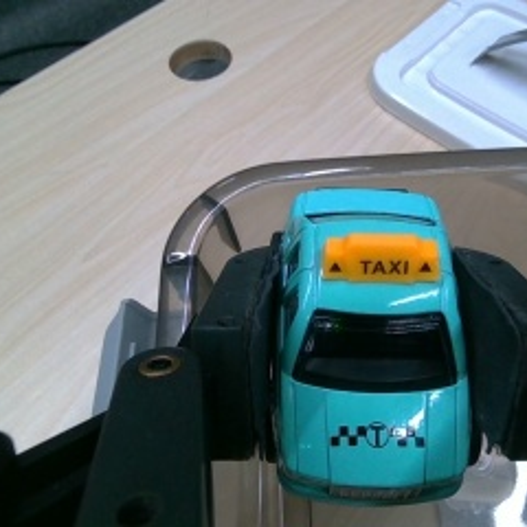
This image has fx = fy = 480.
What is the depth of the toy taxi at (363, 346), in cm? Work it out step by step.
Actual span: about 3.3 cm
Edges: (279, 346), (464, 346)
Span in pixels = 464 - 279 = 185 px
Depth = focal length * actual span / span in pixels = 480 * 3.3 / 185 = 8.6 cm
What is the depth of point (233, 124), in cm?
34.1
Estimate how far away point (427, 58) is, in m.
0.370
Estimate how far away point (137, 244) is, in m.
0.291
